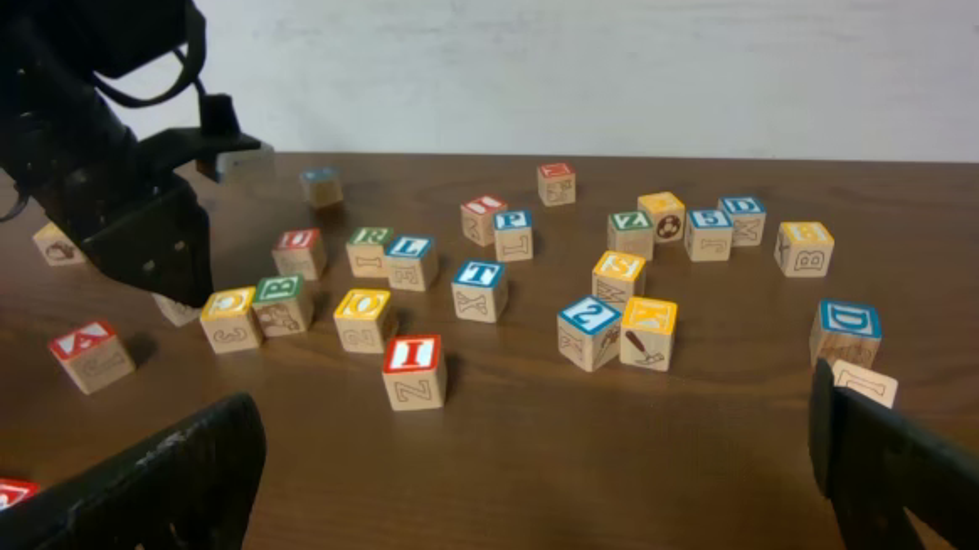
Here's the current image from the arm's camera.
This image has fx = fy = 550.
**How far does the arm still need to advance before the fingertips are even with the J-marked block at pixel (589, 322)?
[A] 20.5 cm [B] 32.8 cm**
A

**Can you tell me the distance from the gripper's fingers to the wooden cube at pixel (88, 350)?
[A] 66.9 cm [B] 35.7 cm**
B

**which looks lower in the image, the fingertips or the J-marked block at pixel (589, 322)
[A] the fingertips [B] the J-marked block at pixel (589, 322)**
A

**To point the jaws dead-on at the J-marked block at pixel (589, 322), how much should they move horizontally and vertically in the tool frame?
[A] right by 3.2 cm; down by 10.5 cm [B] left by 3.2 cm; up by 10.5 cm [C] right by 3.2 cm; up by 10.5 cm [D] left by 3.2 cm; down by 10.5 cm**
A

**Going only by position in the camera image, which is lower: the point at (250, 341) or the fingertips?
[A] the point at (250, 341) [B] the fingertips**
B

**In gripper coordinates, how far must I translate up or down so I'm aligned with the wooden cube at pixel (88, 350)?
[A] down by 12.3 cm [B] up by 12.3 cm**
A

